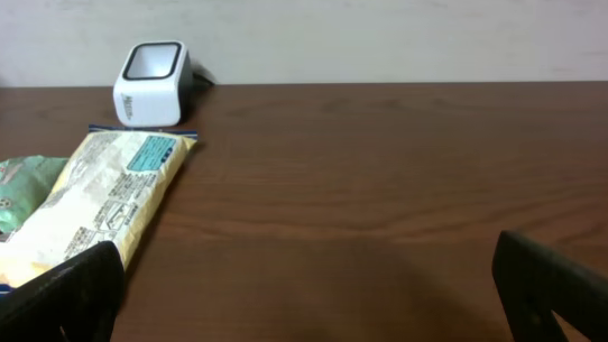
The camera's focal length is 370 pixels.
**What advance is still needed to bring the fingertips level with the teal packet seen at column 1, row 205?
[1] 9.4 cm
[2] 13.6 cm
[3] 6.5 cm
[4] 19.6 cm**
[4]

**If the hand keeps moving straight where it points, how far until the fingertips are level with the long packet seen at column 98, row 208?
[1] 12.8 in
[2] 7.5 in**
[2]

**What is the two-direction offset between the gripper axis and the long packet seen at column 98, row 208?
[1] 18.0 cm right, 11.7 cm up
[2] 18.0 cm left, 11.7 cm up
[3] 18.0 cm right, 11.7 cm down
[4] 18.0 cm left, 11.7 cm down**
[4]

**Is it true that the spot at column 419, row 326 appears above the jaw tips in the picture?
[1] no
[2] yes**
[1]

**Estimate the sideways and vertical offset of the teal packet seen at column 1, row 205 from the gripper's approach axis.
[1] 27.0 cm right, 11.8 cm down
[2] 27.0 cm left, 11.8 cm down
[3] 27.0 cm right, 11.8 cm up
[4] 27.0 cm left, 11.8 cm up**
[2]

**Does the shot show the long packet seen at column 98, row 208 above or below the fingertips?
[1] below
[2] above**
[2]

